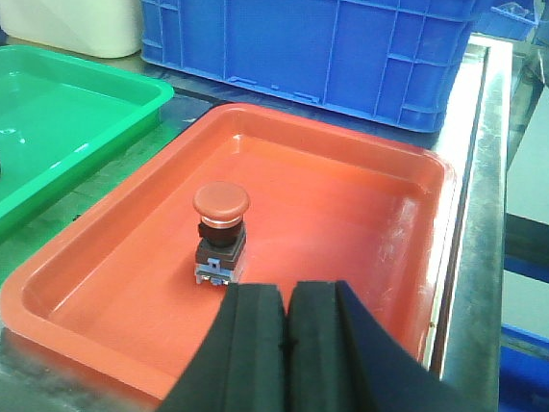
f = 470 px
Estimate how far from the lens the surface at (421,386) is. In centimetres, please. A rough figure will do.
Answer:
Around 7 centimetres.
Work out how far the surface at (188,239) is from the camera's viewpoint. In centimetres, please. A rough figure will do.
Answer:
Roughly 39 centimetres.
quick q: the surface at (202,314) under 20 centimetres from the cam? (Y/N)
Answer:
N
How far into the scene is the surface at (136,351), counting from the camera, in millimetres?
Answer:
About 310 millimetres.
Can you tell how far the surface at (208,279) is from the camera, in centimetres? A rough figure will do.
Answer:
36 centimetres or so.
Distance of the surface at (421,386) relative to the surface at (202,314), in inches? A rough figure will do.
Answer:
It comes to 11 inches.
